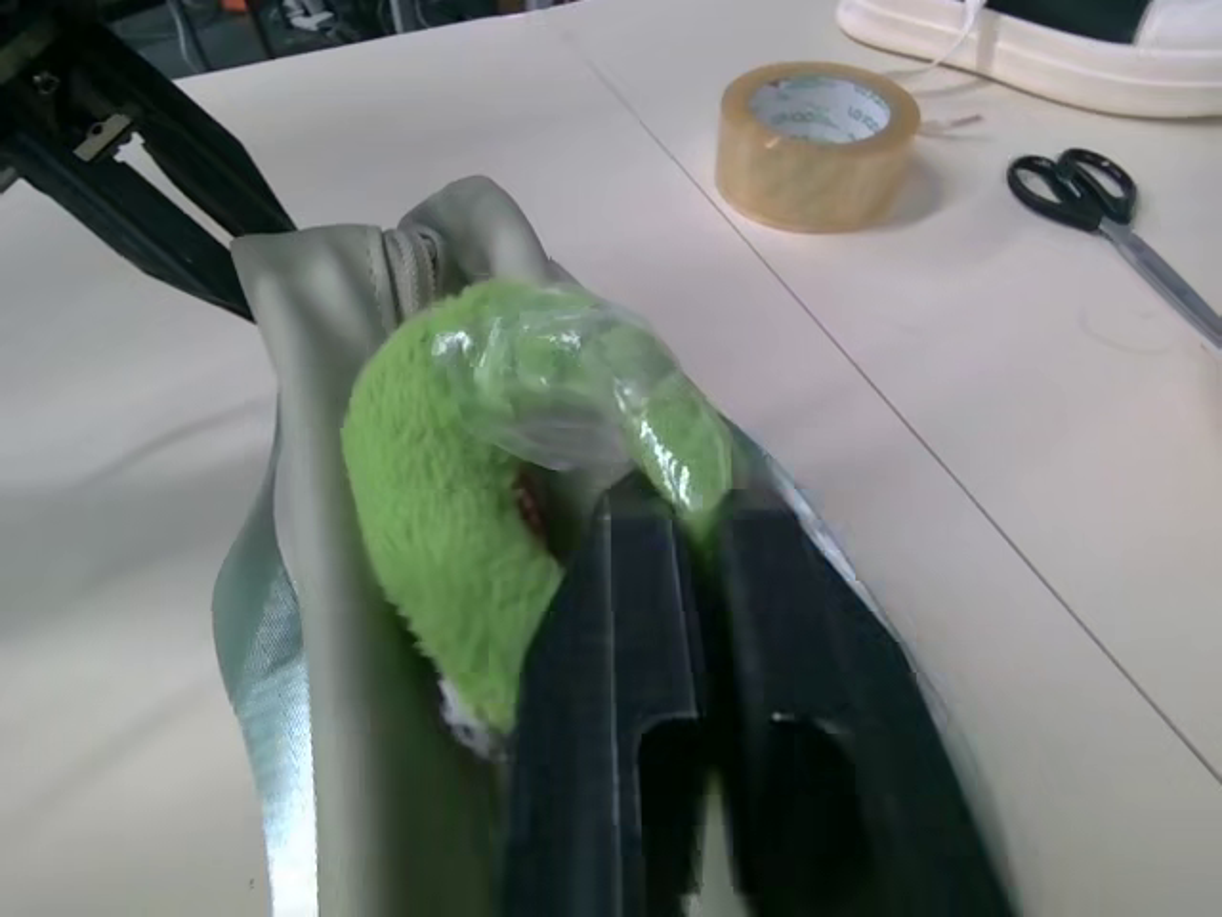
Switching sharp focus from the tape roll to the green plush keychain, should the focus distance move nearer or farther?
nearer
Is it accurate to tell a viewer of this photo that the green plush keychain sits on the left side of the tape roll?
yes
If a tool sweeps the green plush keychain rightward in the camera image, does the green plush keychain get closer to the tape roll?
yes
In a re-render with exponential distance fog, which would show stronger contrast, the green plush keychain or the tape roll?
the green plush keychain
